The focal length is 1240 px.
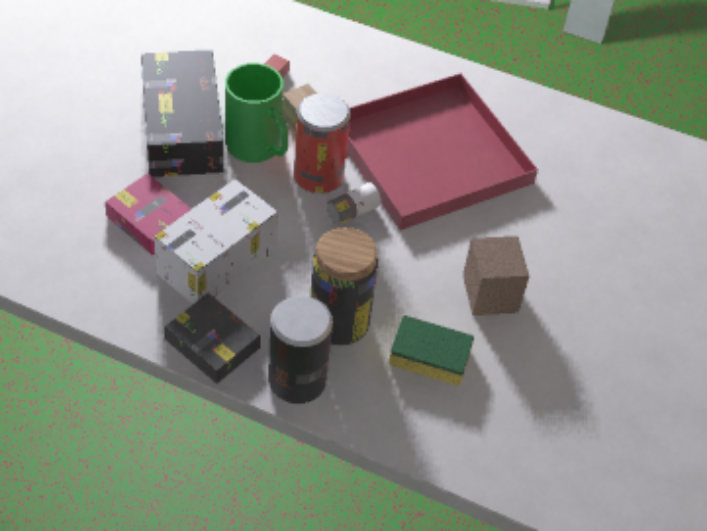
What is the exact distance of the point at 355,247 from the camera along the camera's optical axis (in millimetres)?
1358

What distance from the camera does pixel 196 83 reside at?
5.286ft

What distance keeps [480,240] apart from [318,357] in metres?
0.267

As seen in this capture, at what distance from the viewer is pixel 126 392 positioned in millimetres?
2472

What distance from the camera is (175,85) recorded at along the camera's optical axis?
63.23 inches

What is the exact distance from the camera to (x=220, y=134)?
155.7 centimetres

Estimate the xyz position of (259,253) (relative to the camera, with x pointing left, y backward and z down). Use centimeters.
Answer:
(11.4, -149.5, -1.4)

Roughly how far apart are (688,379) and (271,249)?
1.681 ft

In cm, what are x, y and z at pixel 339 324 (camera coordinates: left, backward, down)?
(1.6, -140.3, 6.6)

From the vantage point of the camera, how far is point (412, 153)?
1.638 metres

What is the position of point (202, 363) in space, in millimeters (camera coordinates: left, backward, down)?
(170, -1390, 110)

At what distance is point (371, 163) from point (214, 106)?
0.715 ft

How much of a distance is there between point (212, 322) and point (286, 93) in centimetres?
37.7

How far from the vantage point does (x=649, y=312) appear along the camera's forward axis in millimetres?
1507

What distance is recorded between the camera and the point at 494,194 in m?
1.600

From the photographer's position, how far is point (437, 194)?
1.596m
